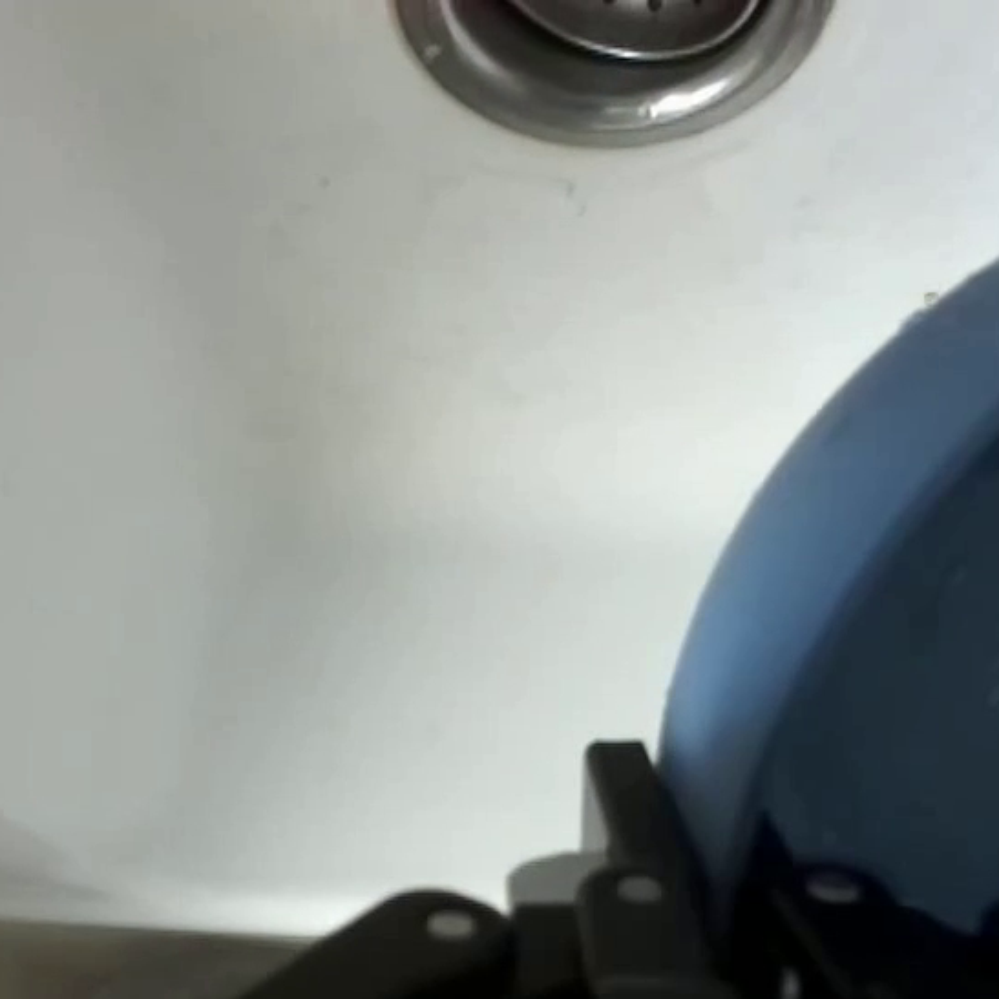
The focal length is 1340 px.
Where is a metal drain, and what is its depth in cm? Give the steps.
Location: (587, 70)
Endpoints: (431, 73), (789, 73)
Apparent size = 789 − 431 = 358 px
Physical size ≈ 10.4 cm
Depth = focal length × physical size / apparent size = 1340 × 10.4 / 358 = 38.9 cm
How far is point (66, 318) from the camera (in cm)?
43.3
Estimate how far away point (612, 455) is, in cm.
54.2
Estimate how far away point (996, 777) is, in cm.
19.2
